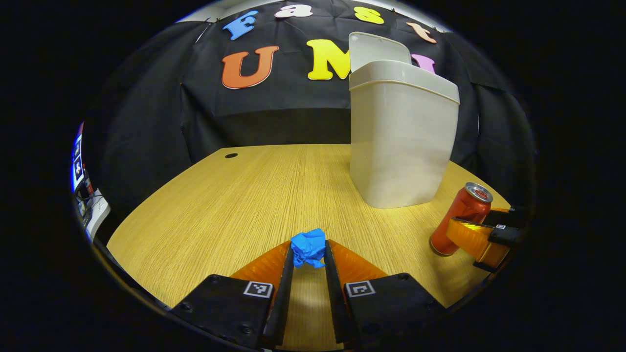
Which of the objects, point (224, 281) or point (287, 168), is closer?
point (224, 281)

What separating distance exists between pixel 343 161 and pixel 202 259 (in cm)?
44.6

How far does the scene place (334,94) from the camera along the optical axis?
55.7 cm

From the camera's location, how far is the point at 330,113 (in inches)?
23.07

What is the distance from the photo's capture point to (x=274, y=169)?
415 millimetres

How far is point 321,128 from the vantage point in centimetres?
62.2

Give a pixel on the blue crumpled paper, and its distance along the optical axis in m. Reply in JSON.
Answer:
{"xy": [308, 248], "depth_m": 0.131}

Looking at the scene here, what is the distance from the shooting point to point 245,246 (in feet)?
0.594

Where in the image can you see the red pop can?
[462, 215]

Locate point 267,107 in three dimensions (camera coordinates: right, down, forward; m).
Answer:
(-0.185, -0.354, 0.580)

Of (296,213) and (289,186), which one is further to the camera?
(289,186)

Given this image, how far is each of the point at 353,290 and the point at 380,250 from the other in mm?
136

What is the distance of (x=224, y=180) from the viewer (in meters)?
0.357

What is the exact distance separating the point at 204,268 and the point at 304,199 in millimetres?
217

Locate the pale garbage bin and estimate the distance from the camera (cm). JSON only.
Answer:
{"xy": [401, 142], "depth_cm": 19.4}

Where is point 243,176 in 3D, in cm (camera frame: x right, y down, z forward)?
(-17.4, -1.4, 37.8)

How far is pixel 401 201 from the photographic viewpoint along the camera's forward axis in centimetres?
24.7

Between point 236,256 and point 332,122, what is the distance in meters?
0.618

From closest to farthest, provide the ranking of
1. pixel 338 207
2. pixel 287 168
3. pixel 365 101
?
pixel 365 101, pixel 338 207, pixel 287 168

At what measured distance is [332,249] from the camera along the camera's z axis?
0.126 meters

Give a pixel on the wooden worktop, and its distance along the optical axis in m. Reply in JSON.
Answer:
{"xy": [234, 205], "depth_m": 0.264}
